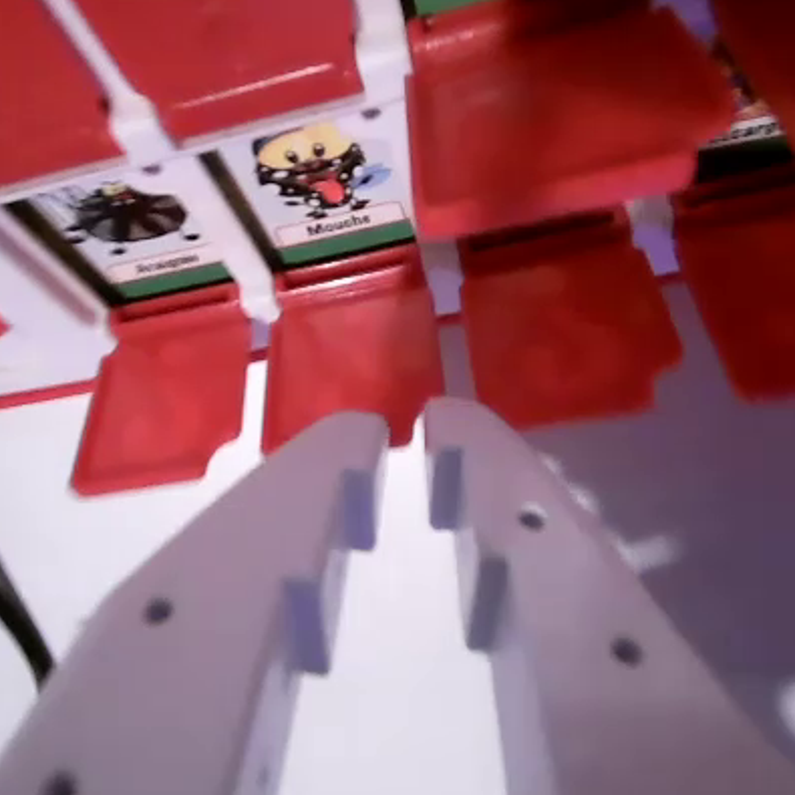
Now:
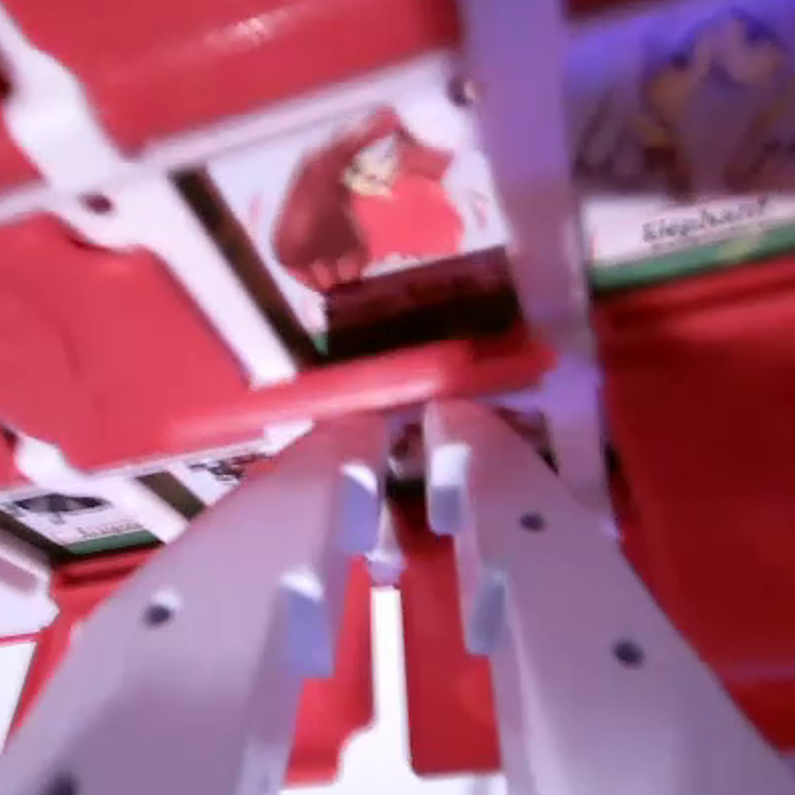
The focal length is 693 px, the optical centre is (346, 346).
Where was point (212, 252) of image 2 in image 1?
out of view
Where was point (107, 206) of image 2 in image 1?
out of view
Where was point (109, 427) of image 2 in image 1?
[213, 77]
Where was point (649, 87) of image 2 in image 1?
out of view
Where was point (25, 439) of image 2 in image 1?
[121, 99]
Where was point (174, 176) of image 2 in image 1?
out of view
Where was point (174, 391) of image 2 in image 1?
[285, 26]
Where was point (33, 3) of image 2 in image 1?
out of view
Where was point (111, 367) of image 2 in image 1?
out of view
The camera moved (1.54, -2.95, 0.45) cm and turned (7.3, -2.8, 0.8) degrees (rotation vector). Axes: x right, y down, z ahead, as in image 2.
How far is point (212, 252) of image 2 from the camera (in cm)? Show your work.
Match in image 1: out of view, so can't triangulate
Depth by eye ≈ 6.3 cm
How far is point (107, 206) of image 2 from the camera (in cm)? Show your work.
Match in image 1: out of view, so can't triangulate
Depth by eye ≈ 5.8 cm
